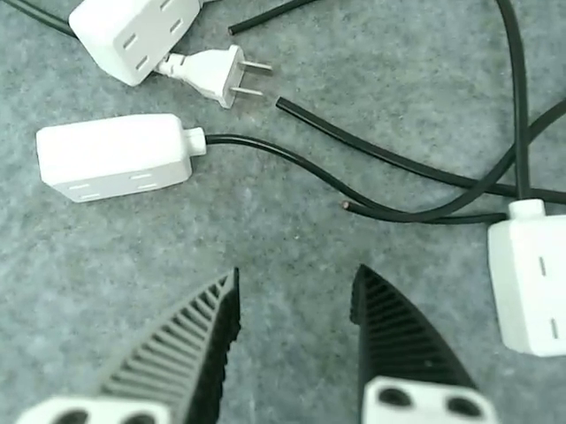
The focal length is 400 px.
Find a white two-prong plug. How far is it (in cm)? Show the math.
Location: (213, 71)
Endpoints: (202, 94), (225, 50)
Size in the image = √((225 - 202)² + (94 - 50)²) = 50 px
True size ≈ 2.1 cm
Distance from the camera = focal length × true size / size in the image = 400 × 2.1 / 50 = 16.8 cm
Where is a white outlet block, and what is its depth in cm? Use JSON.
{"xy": [126, 34], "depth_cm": 15.2}
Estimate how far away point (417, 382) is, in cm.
8.1
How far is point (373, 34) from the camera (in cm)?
19.1
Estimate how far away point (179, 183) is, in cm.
16.8
